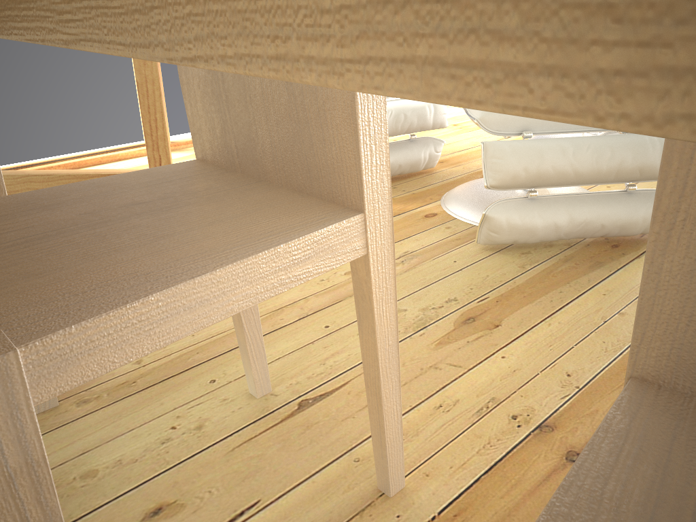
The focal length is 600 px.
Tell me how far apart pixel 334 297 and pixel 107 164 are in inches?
46.2

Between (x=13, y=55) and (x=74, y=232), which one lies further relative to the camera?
(x=13, y=55)

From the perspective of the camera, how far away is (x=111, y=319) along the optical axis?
457 mm

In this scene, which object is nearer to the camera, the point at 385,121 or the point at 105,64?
the point at 385,121

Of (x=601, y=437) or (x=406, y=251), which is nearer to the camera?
(x=601, y=437)

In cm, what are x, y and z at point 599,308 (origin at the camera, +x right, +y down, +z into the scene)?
(56, 15, 134)

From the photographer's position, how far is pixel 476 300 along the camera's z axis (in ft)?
4.55

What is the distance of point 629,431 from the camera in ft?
1.04

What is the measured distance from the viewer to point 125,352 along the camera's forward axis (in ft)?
1.55

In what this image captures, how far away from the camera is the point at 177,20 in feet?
0.81

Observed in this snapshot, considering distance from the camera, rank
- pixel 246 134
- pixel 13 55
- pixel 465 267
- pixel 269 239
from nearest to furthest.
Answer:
pixel 269 239, pixel 246 134, pixel 465 267, pixel 13 55

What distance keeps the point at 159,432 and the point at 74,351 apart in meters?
0.60

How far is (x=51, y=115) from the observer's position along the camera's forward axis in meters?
2.08

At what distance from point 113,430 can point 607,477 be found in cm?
89

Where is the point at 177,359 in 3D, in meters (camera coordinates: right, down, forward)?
(-0.34, 0.23, 1.19)

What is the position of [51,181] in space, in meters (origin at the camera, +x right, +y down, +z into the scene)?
(-1.06, -0.22, 2.16)

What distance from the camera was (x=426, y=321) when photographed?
4.27 ft

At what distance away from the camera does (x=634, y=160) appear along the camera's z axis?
1561 millimetres

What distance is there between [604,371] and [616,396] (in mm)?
76

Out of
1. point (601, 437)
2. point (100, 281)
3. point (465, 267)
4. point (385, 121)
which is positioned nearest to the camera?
point (601, 437)

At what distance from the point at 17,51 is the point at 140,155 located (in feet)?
1.67

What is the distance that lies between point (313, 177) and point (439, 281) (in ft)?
2.79

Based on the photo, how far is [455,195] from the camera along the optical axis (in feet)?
6.60
